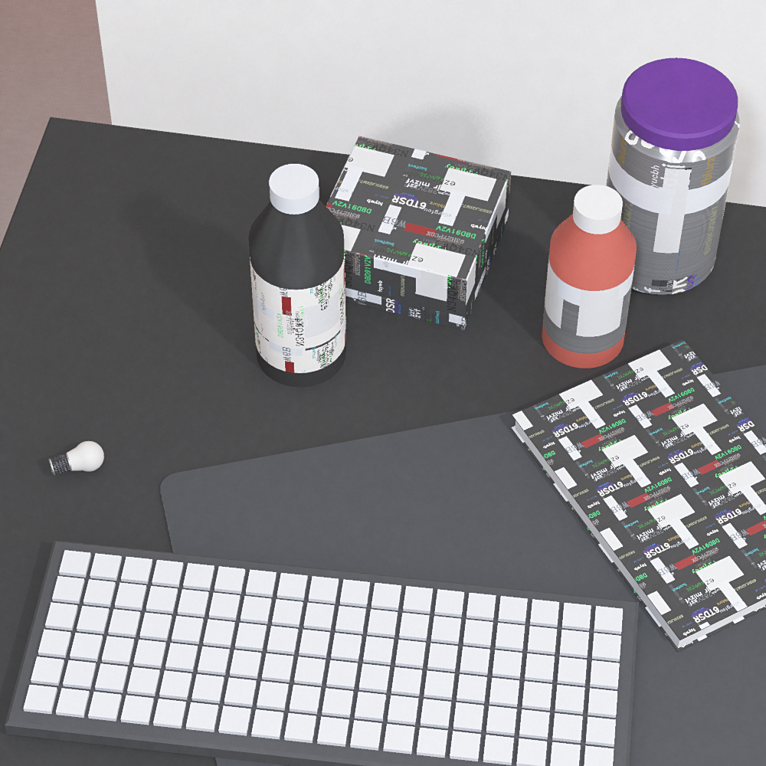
### How much distance separates the camera from the spot at (432, 711)? Use a full sentence.
Looking through the camera, the spot at (432, 711) is about 1.2 m away.

### Say the depth of the bulb located at (79, 459). Use a full sentence.
Looking through the camera, the bulb located at (79, 459) is about 1.4 m away.

### Is the bottle located at (298, 282) at less than 3 m from the camera?
Yes

### Find the depth of the jar located at (673, 168). Use a full sentence.
From the viewpoint of this photo, the jar located at (673, 168) is 1.4 m away.

### Looking at this photo, is the spot at (704, 209) or the spot at (601, 180) farther from where the picture was taken? Use a full sentence.
In terms of distance to the camera, between the spot at (704, 209) and the spot at (601, 180) the larger belongs to the spot at (601, 180).

### Estimate how far from the lens the box located at (418, 229) is. Use a full sentence.
The camera is separated from the box located at (418, 229) by 1.4 m.

### What's the 3D distance the spot at (231, 749) to the spot at (650, 333)? Use a full sentence.
The distance separating the spot at (231, 749) and the spot at (650, 333) is roughly 0.4 m.

